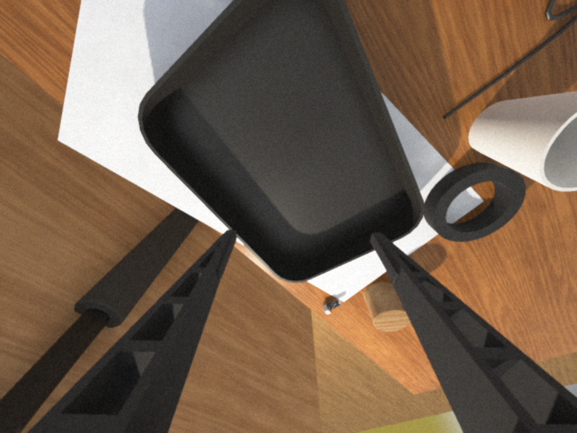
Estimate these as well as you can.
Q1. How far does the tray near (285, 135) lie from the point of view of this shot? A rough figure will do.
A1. It's roughly 25 centimetres from the lens.

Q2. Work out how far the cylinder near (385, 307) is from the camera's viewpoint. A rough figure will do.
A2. Looks like 33 centimetres.

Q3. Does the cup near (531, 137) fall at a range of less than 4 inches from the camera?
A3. No.

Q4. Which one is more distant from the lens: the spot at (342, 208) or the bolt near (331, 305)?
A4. It would be the bolt near (331, 305).

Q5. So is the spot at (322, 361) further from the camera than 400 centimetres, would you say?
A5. No.

